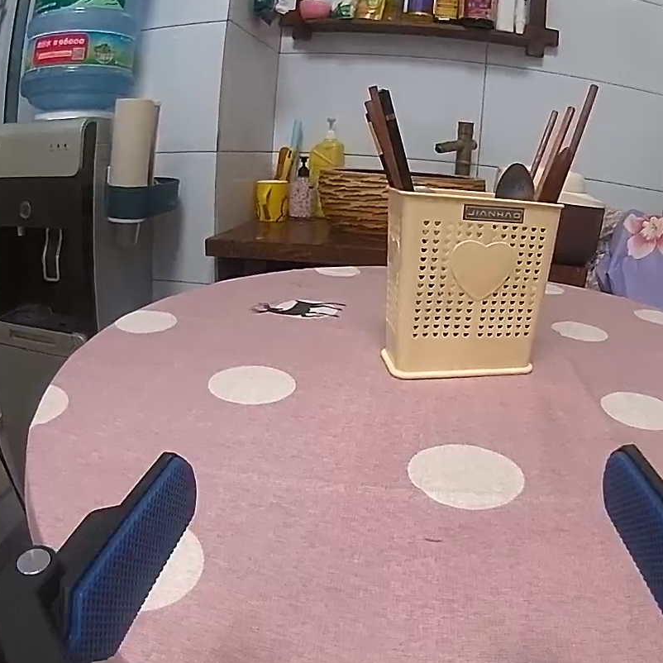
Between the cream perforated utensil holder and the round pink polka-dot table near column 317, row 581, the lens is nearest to the round pink polka-dot table.
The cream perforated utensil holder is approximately 5 inches in width.
